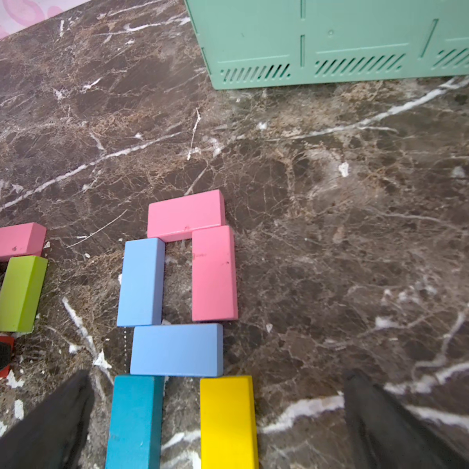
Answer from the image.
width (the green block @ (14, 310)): 3.4 cm
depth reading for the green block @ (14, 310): 22.0 cm
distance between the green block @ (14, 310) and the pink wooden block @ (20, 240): 6.1 cm
